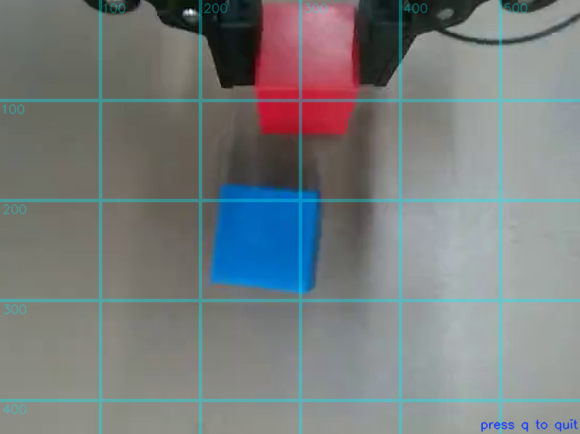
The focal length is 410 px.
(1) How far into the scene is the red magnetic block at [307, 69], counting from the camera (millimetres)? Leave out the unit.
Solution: 126
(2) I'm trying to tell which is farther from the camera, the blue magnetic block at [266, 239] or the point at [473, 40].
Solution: point at [473, 40]
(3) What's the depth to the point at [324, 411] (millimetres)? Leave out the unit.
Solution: 164
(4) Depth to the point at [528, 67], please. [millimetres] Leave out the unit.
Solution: 171
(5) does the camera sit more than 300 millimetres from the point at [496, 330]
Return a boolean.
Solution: False
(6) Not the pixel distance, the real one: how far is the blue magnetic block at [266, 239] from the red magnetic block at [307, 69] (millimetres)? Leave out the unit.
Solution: 57
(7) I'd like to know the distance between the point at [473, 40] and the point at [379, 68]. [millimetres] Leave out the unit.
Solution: 78
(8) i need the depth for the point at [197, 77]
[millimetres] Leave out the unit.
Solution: 189
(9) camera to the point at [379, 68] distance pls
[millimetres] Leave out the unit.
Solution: 125
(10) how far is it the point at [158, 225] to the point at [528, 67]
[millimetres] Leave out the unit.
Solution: 173
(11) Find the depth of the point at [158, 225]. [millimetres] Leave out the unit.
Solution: 182
